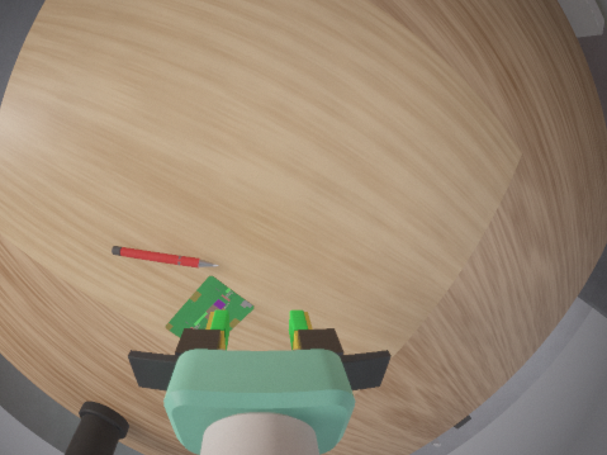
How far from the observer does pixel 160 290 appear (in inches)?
8.95

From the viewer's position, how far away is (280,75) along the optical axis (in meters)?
0.191

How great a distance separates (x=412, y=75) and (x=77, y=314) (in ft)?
1.410

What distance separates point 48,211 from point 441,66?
1.350ft

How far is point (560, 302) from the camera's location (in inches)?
14.51

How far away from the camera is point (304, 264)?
0.242 meters

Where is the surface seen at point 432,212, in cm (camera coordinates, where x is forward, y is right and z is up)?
(24.8, 12.9, 1.6)

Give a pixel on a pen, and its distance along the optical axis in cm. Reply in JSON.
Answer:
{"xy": [161, 257], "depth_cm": 21.0}

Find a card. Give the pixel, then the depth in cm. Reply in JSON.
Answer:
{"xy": [208, 302], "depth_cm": 23.8}

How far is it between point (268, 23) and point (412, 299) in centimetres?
30.1

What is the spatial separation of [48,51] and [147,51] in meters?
0.120

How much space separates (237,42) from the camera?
0.176 m

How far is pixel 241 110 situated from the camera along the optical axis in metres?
0.194

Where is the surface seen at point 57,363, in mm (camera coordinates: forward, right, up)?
(236, -348, -198)

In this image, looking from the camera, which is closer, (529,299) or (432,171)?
(432,171)

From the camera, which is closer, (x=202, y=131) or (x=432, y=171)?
(x=202, y=131)

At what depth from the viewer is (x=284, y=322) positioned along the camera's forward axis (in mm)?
258

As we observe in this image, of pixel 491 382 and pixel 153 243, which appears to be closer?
pixel 153 243

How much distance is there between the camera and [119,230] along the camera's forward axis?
20.4cm
